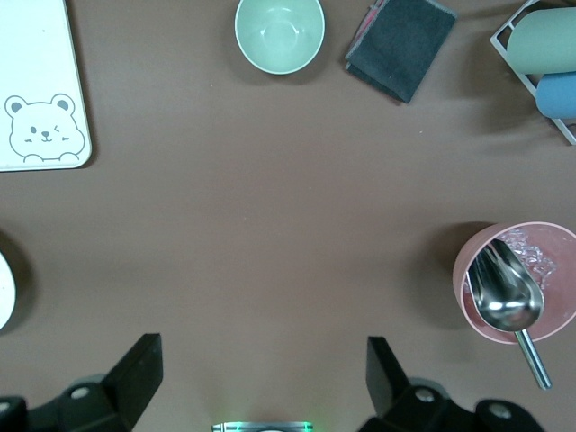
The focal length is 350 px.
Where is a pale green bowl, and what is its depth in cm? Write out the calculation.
Location: (279, 31)
Edge pixels: (236, 37), (323, 37)
Apparent span = 323 − 236 = 87 px
Real span ≈ 12.1 cm
Distance from the camera = focal length × real span / apparent span = 350 × 12.1 / 87 = 48.7 cm
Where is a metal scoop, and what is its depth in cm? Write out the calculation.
Location: (508, 299)
Edge pixels: (499, 330), (543, 298)
Apparent span = √((543 − 499)² + (330 − 298)²) = 54 px
Real span ≈ 7.9 cm
Distance from the camera = focal length × real span / apparent span = 350 × 7.9 / 54 = 51.2 cm
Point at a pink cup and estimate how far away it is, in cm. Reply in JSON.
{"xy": [554, 240], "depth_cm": 53.2}
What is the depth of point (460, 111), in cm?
54.1
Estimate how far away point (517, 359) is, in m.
0.645
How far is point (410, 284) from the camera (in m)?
0.607
